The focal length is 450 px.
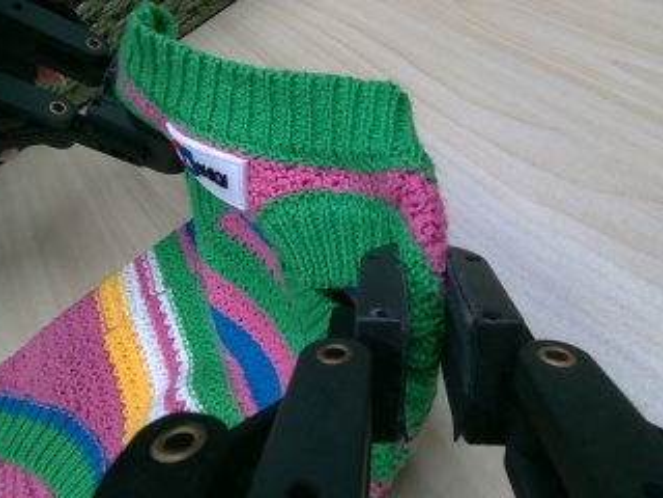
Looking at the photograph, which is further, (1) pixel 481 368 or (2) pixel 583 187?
(2) pixel 583 187

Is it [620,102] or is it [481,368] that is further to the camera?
[620,102]

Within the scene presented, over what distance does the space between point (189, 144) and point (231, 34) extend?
0.214 metres

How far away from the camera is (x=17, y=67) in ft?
0.616

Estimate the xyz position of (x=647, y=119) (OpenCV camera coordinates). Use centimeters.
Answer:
(13.0, -5.3, 17.3)

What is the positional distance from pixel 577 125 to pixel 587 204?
4.0 centimetres

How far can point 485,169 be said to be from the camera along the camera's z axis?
0.188 m

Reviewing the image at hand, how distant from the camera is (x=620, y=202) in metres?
0.160

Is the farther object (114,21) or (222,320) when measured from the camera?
(114,21)

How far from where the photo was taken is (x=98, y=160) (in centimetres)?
28.8

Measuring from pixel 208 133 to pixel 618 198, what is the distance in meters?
0.148

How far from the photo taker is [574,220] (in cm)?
16.3

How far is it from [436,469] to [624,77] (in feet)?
0.590

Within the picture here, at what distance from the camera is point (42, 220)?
277 millimetres

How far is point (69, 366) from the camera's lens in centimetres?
20.1

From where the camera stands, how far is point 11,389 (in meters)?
0.203

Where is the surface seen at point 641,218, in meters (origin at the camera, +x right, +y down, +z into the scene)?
(0.114, -0.011, 0.155)
